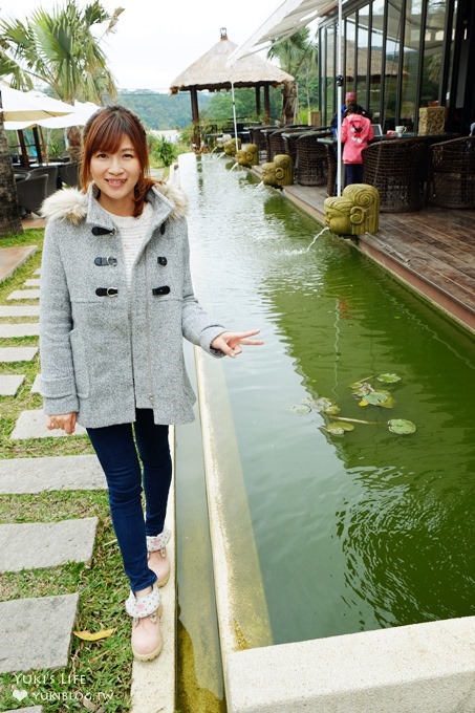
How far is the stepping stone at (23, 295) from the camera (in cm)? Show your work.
Endpoints: (7, 296), (39, 294)
Real size: about 31.5 cm
Apparent size = sqrt((39 - 7)^2 + (296 - 294)^2) = 32 px
Focal length: about 590 px
Depth = focal length * real size / apparent size = 590 * 31.5 / 32 = 580.8 cm
